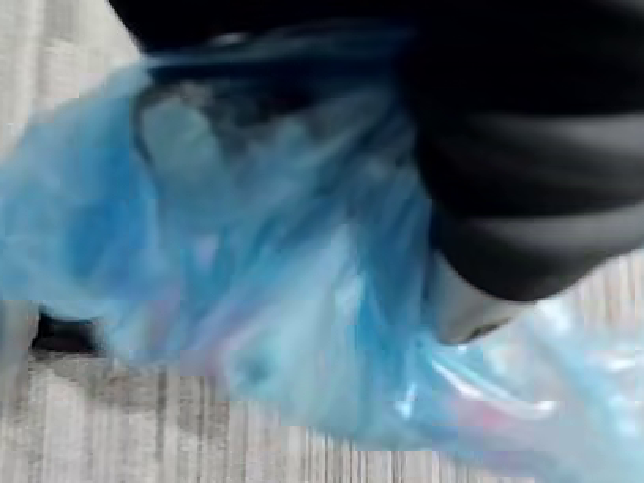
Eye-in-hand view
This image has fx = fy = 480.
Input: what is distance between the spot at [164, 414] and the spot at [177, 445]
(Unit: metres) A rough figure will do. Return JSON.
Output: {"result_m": 0.04}
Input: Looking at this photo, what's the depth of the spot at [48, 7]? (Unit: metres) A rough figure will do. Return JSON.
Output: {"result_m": 0.62}
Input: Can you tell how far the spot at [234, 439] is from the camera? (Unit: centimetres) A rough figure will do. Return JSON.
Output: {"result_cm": 62}
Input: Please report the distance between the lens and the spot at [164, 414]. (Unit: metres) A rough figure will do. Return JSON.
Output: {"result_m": 0.59}
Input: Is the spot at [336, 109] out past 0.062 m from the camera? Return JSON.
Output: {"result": true}
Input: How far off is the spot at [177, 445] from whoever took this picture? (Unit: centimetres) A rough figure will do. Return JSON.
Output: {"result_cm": 59}
